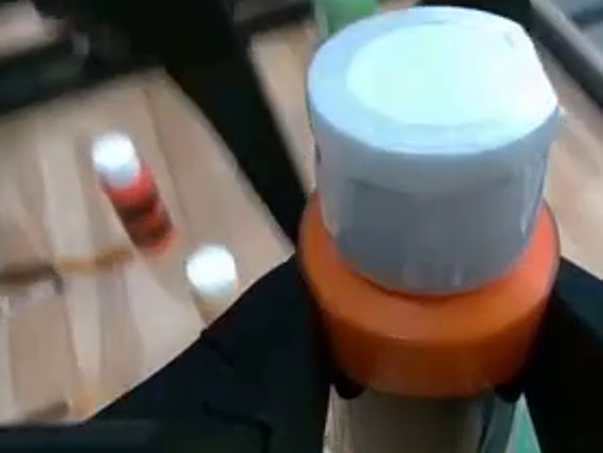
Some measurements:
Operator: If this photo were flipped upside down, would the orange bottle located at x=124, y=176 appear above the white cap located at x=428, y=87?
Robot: Yes.
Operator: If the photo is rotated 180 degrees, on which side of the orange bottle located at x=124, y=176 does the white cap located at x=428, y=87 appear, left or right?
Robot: Left.
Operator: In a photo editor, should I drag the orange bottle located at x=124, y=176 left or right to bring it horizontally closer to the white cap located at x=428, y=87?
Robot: Right.
